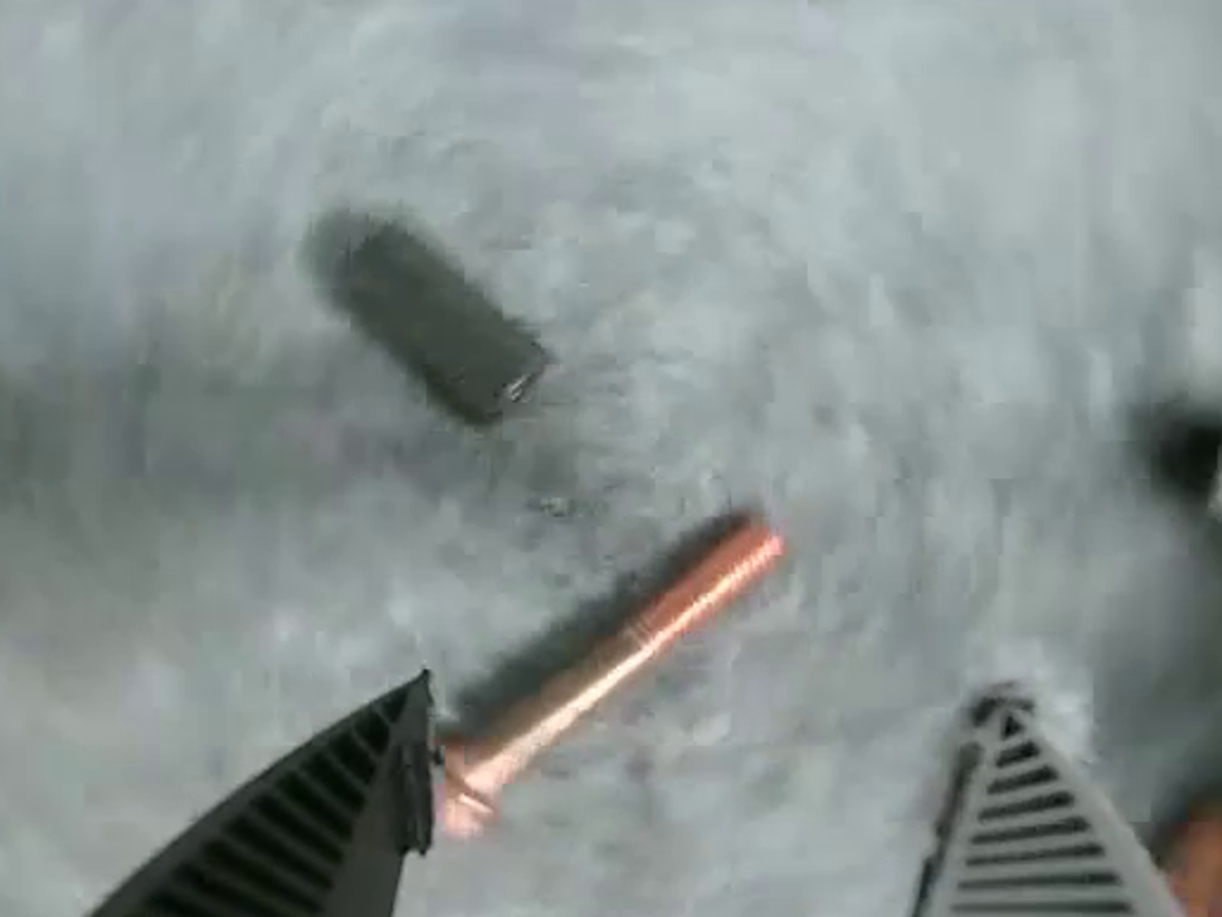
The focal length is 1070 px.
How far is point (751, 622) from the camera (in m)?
0.18
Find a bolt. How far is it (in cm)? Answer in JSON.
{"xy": [608, 653], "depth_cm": 17.9}
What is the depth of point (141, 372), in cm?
18.7
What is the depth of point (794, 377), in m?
0.18
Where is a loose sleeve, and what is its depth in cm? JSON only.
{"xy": [429, 317], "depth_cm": 17.4}
